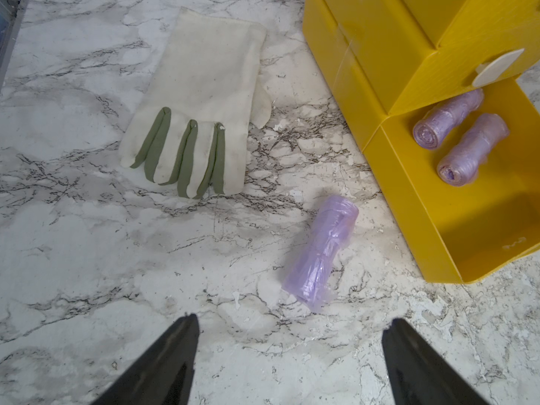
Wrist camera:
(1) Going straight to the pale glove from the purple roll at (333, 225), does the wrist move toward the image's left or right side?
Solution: left
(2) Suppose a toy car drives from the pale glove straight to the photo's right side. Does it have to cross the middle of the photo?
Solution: yes
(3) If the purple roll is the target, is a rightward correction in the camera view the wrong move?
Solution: no
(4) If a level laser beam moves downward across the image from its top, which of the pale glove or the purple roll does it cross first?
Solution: the pale glove
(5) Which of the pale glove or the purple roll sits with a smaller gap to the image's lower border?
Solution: the purple roll
